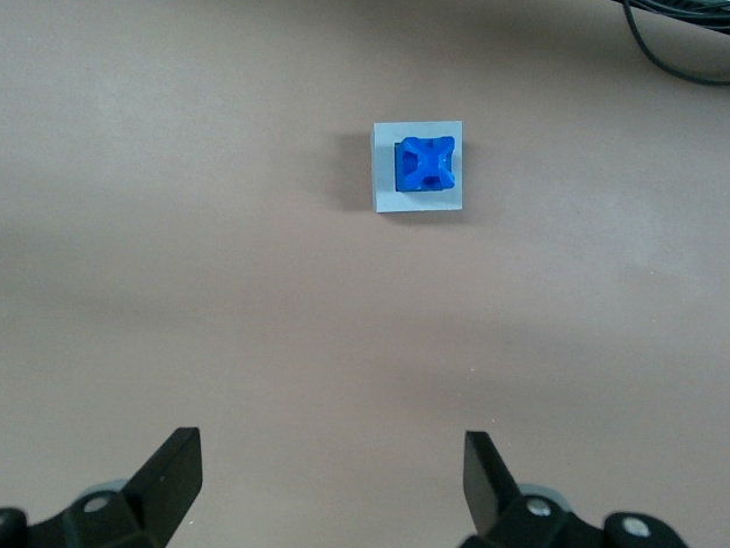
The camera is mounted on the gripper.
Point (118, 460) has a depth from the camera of 22.7 inches.
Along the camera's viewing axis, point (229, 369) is 22.3 inches out.
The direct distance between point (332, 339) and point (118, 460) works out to 12.6 inches.
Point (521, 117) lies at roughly 21.2 inches from the camera.
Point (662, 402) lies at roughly 23.6 inches from the camera.
